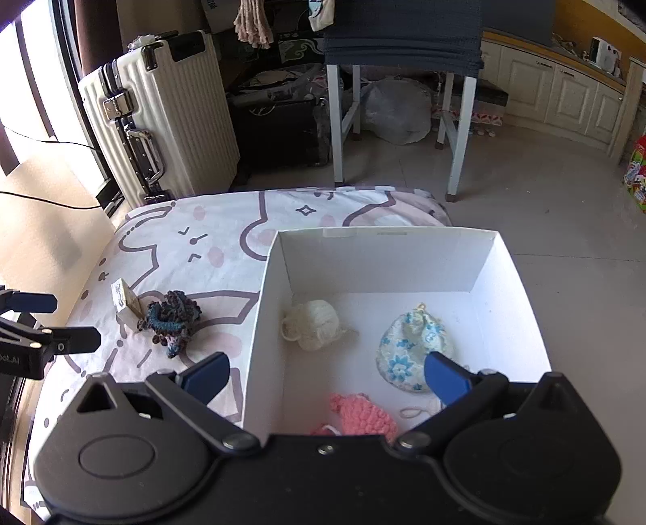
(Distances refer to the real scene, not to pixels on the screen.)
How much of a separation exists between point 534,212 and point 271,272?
87.7 centimetres

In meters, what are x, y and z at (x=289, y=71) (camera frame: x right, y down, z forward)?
(-0.161, -0.820, 0.969)

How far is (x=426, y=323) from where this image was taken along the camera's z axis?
0.338 m

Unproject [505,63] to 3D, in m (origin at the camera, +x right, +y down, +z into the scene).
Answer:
(0.858, -1.062, 0.990)

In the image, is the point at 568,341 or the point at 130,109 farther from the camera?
the point at 568,341

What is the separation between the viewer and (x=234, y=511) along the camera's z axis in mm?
37

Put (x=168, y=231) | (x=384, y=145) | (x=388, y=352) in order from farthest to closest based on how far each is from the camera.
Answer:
(x=384, y=145)
(x=168, y=231)
(x=388, y=352)

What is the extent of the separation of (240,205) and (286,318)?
305mm

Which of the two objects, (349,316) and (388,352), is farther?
(349,316)

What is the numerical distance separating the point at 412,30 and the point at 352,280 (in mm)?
570

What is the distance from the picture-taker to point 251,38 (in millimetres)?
407

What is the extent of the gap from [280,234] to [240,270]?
6.21 inches

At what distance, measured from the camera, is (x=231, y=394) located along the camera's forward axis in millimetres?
328

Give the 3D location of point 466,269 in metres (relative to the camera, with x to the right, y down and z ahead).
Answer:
(0.179, -0.014, 0.366)

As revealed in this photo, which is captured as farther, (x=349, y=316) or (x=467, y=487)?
(x=349, y=316)

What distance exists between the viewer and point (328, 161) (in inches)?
38.05

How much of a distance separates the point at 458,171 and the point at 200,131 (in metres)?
0.680

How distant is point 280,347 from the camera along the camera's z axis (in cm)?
33.0

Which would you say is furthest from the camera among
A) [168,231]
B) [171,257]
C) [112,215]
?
[112,215]

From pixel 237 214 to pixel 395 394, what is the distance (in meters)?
0.423

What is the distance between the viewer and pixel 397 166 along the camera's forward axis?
95.3cm

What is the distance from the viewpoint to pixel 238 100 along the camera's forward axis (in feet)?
2.629

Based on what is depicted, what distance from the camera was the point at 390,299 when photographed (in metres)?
0.402
